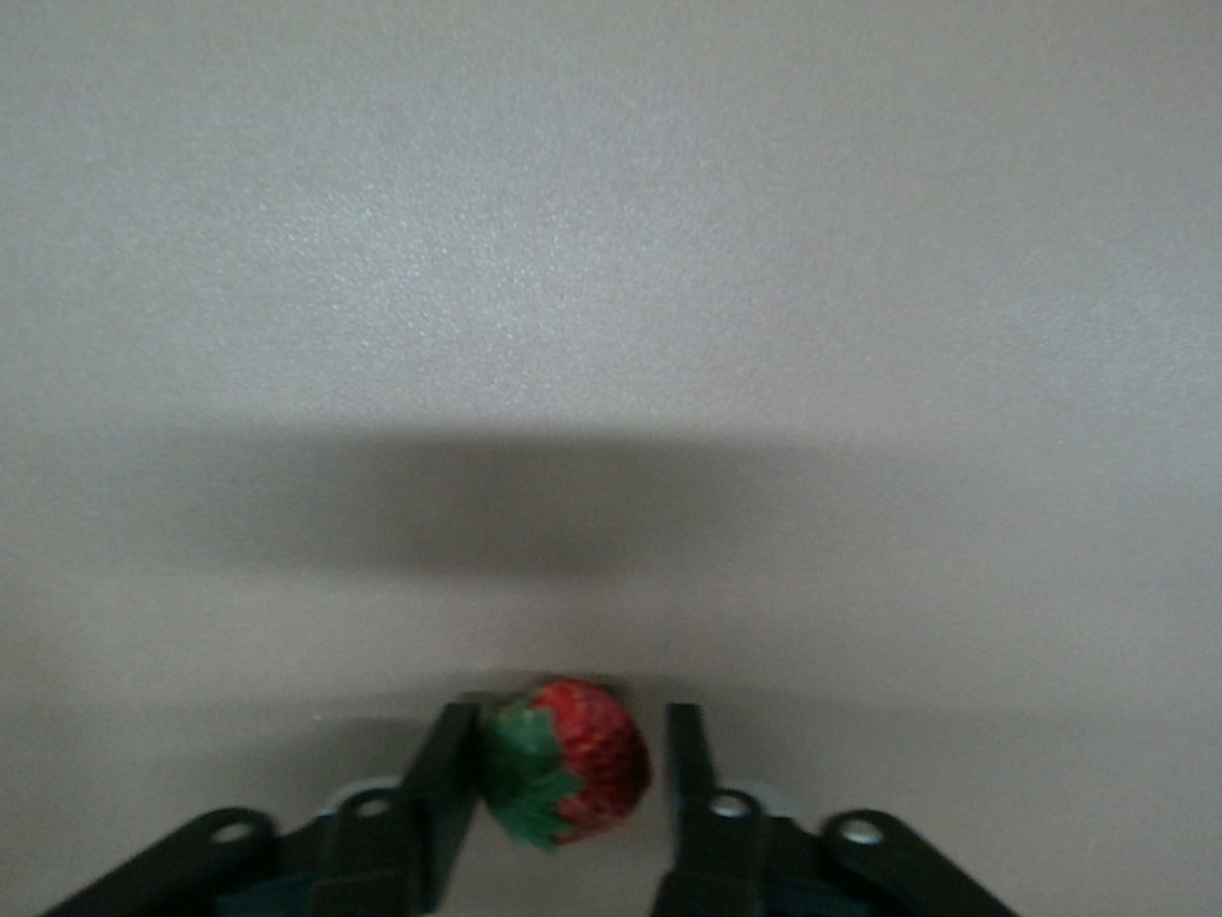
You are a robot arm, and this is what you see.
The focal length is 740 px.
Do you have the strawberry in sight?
Yes.
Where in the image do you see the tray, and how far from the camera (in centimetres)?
I'd need a view that shows the tray, and this one doesn't.
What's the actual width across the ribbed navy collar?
I don't see any ribbed navy collar in this image.
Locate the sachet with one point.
There isn't a sachet in this view.
